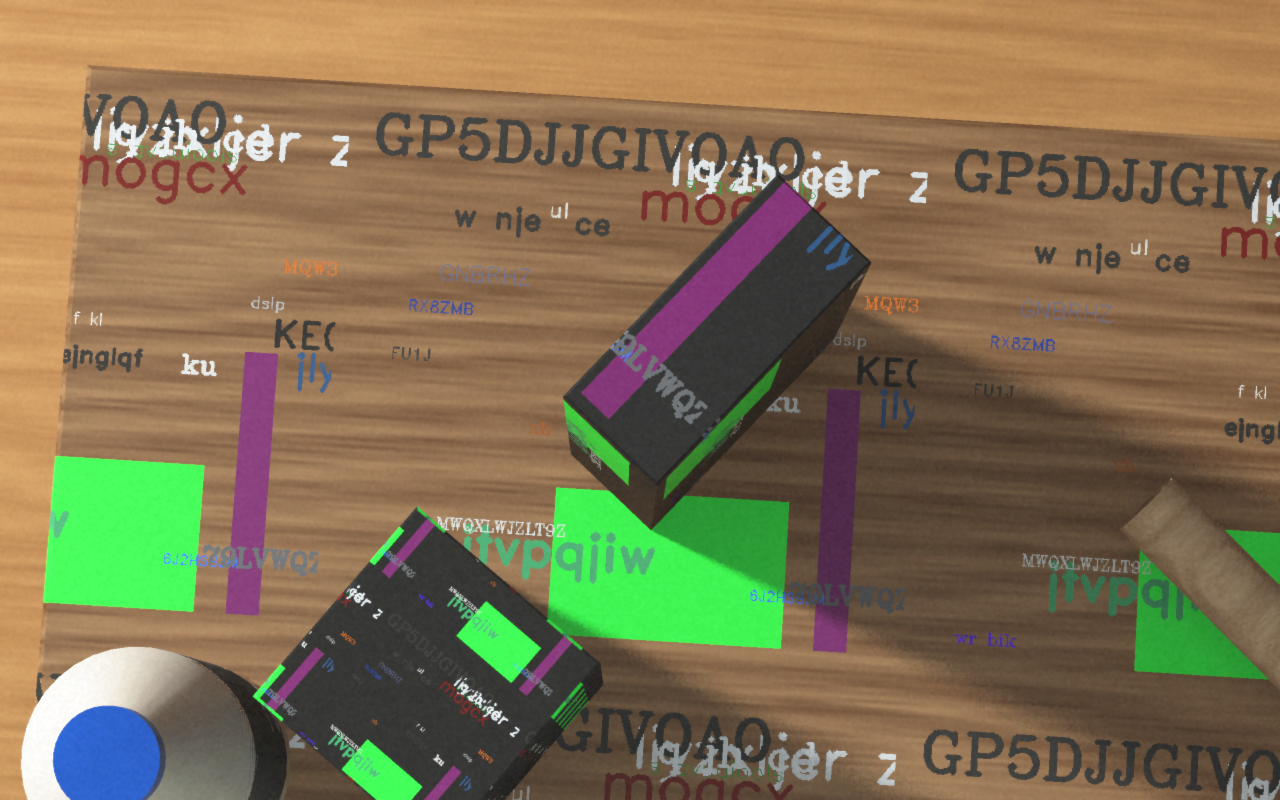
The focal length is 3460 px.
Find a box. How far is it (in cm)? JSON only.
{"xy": [431, 675], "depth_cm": 95.7}
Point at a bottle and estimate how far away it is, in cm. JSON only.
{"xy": [153, 733], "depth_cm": 96.9}
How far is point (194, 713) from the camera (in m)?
1.010
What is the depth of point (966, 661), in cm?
116.5
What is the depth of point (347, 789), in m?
1.159
